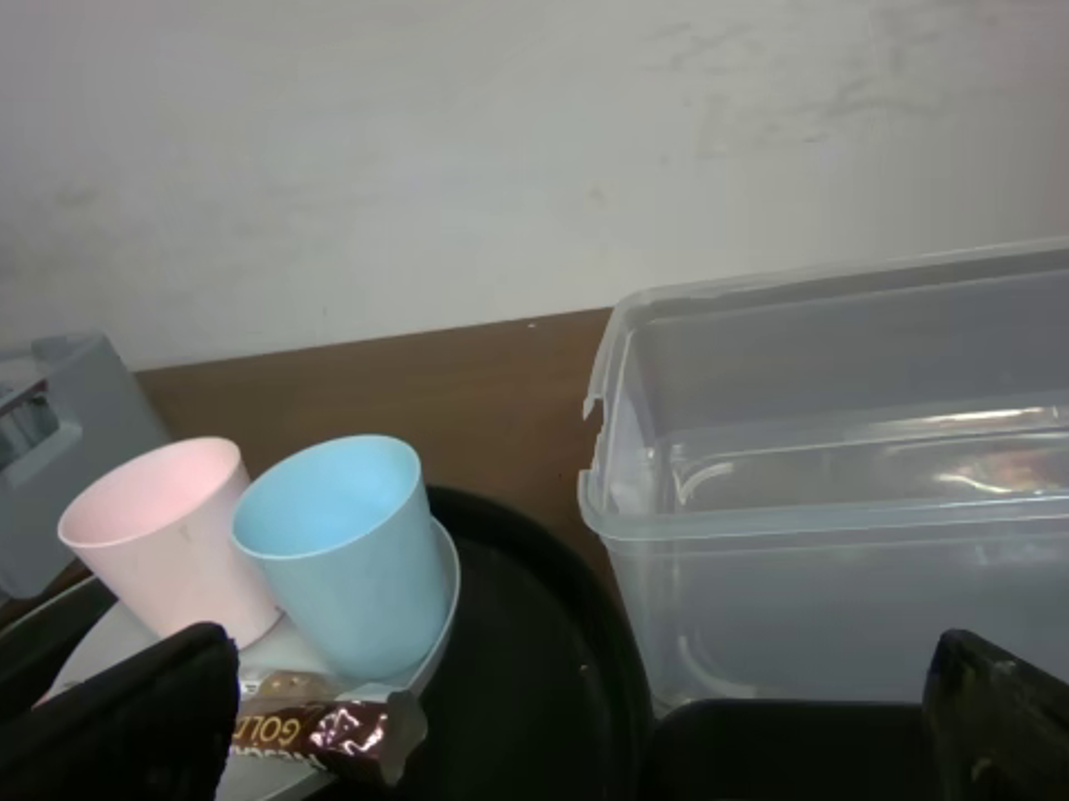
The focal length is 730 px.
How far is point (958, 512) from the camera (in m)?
0.200
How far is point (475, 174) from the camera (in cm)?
58.8
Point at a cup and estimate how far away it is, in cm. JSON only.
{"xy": [373, 552], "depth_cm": 25.5}
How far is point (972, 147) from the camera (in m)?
0.537
